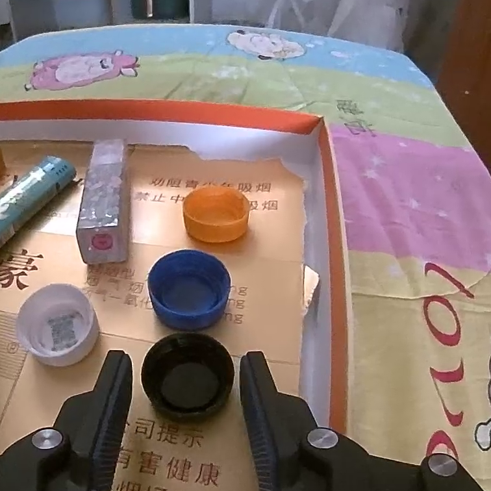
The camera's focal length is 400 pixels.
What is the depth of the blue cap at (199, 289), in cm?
14.8
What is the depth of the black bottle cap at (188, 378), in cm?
13.0
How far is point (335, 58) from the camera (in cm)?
37.7
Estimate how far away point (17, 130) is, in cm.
24.9
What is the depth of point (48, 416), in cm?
12.9
